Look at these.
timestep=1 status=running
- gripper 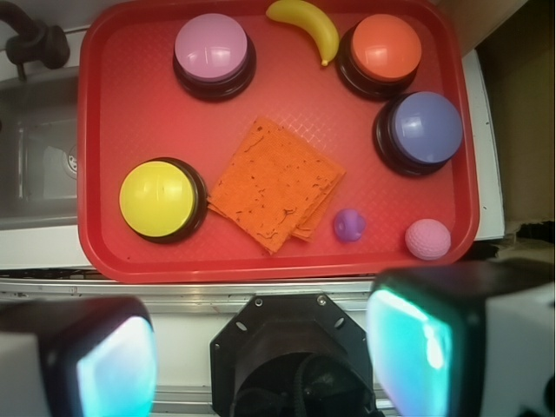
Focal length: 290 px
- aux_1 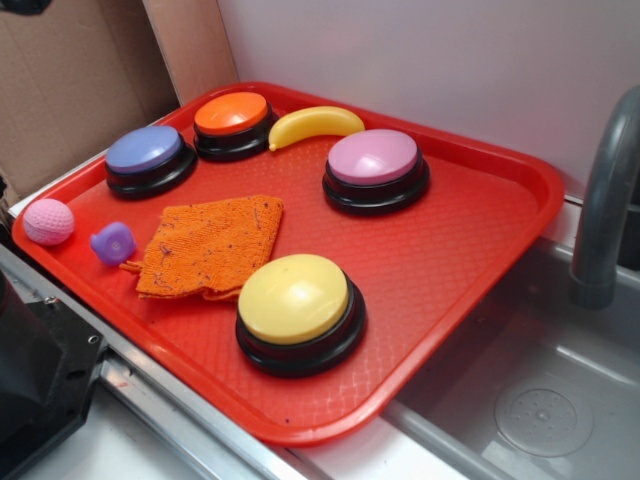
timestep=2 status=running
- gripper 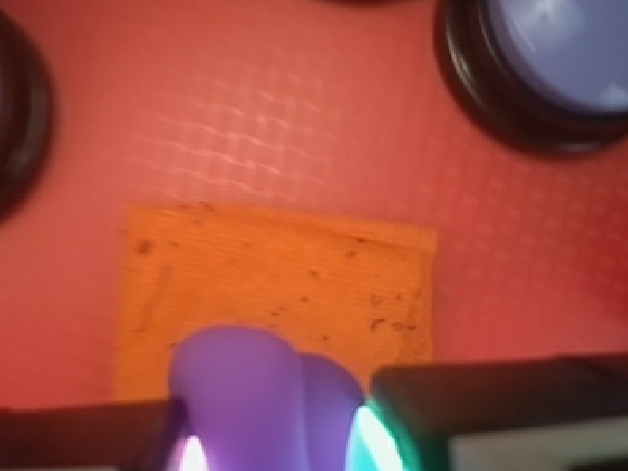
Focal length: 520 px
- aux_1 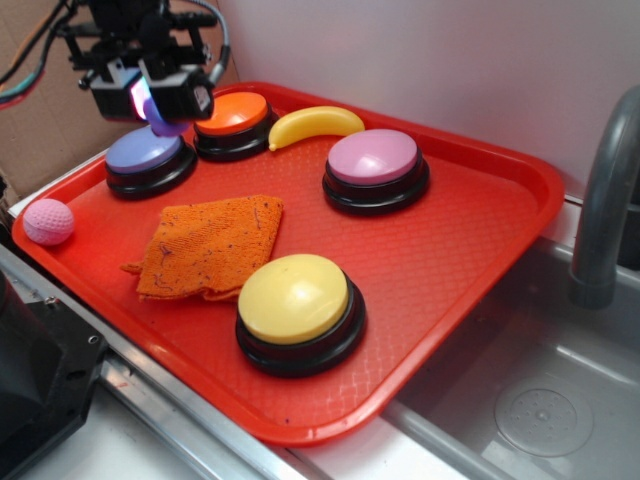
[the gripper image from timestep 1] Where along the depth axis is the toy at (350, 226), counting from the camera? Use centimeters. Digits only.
26.9
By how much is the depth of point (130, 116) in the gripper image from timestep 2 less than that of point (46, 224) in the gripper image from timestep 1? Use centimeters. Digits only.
11.0
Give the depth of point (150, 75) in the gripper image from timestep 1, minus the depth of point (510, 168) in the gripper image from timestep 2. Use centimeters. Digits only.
10.6
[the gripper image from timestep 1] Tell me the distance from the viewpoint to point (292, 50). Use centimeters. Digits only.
30.1
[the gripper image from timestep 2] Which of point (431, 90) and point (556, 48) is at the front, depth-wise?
point (556, 48)
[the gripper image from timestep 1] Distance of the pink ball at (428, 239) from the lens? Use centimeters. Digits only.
26.0
